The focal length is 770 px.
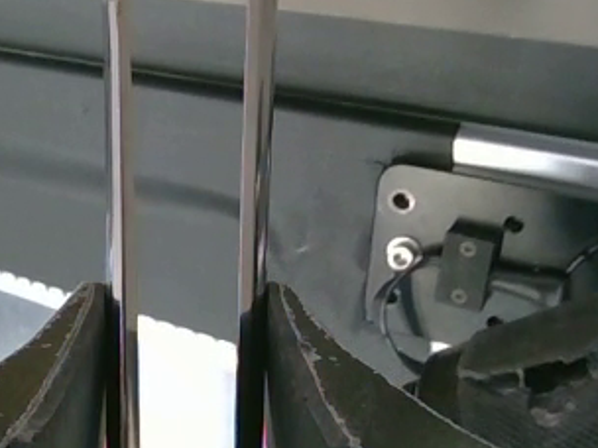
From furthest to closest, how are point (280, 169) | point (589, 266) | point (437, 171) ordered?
point (280, 169), point (437, 171), point (589, 266)

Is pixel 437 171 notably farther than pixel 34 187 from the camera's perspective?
No

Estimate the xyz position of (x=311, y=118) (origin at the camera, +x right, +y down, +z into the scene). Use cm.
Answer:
(0.5, -4.1, 30.4)

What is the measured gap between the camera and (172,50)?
32.7 cm

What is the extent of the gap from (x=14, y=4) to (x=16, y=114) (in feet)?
0.172

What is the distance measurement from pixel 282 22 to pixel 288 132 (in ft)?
0.143

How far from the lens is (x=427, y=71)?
29.1 centimetres

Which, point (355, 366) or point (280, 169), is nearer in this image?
point (355, 366)

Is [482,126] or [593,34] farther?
[482,126]

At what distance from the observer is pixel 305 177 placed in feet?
1.023

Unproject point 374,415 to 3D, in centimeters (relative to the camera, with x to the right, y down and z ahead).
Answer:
(0.8, 2.1, 8.6)

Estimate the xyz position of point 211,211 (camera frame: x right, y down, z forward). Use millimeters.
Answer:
(-39, -6, 335)

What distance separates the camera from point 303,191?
1.031ft

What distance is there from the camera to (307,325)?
0.389 ft

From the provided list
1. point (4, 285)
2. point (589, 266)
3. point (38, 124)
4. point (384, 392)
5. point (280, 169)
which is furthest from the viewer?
point (4, 285)

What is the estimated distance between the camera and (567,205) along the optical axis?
0.894ft

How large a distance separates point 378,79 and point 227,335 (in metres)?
0.136

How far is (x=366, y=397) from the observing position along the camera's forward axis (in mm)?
91

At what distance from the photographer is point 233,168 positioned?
324mm

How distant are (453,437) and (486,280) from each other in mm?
219

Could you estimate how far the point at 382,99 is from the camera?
302mm

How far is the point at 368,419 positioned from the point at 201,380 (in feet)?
0.977

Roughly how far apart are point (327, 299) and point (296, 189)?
0.048 m
